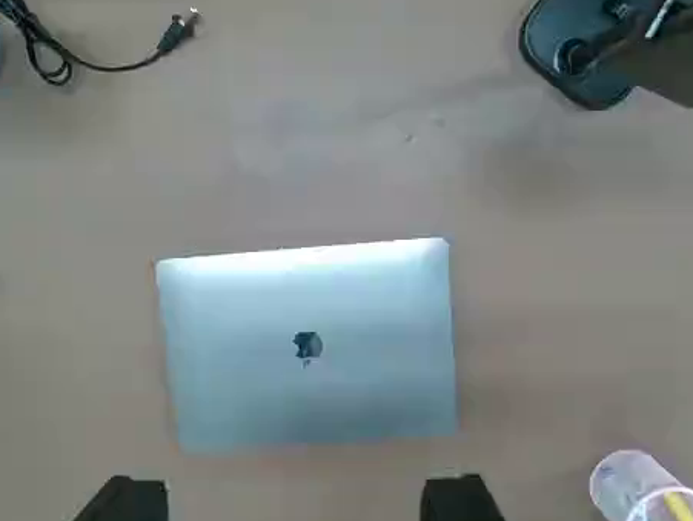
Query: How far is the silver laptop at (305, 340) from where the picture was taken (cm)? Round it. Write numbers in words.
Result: Sixty-two centimetres
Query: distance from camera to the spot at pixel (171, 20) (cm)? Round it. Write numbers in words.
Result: Sixty centimetres
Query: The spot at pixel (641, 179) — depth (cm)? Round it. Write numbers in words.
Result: Sixty-two centimetres
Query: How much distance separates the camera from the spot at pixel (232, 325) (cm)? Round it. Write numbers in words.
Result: Sixty-two centimetres
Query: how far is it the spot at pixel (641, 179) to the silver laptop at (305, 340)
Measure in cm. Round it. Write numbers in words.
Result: Thirty-nine centimetres
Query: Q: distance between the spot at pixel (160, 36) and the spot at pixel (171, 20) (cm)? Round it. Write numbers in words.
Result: Two centimetres
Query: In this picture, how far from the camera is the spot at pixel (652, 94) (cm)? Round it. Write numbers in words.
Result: Sixty-one centimetres
